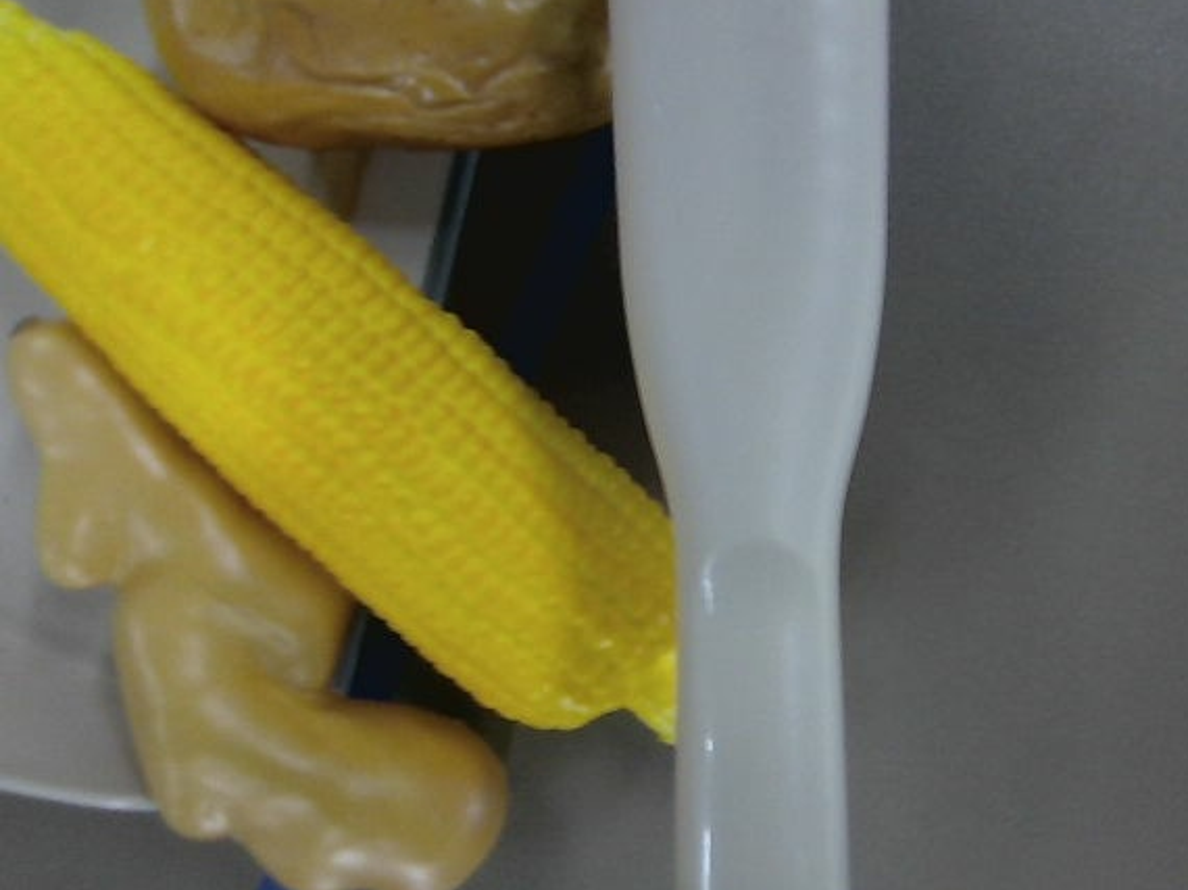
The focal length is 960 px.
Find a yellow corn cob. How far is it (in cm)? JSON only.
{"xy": [340, 399], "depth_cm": 16.0}
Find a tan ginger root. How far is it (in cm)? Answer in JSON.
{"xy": [349, 795], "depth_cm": 18.4}
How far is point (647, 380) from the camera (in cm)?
13.0
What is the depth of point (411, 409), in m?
0.16
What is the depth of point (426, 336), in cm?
16.5
